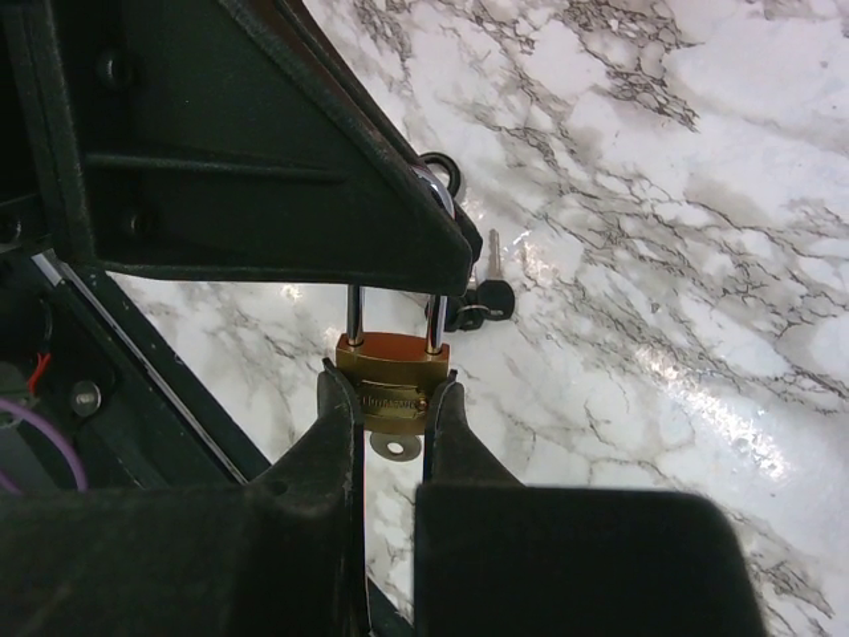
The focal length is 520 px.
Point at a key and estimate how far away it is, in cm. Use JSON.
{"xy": [496, 295], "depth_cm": 35.2}
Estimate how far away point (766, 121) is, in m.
0.325
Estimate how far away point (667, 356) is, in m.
0.334
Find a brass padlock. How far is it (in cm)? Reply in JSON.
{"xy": [395, 370], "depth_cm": 13.3}
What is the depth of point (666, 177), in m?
0.338
